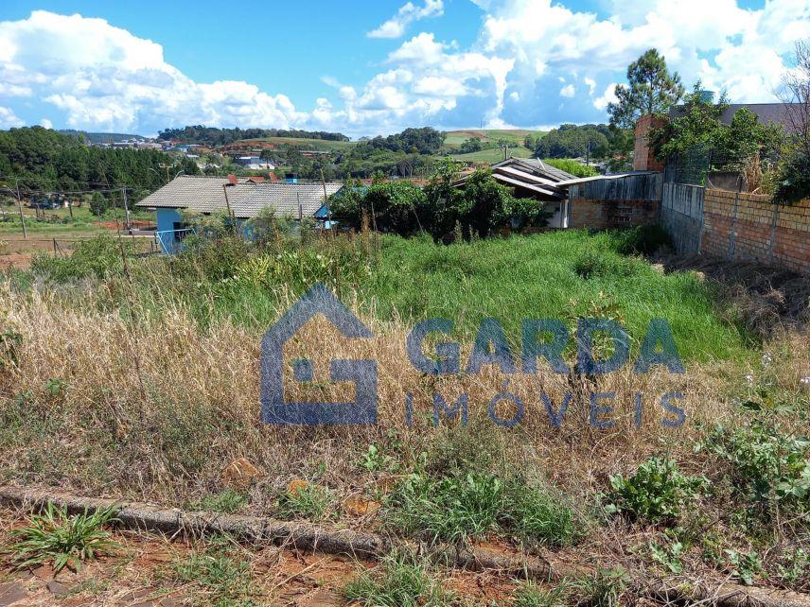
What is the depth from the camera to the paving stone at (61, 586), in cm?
273.8
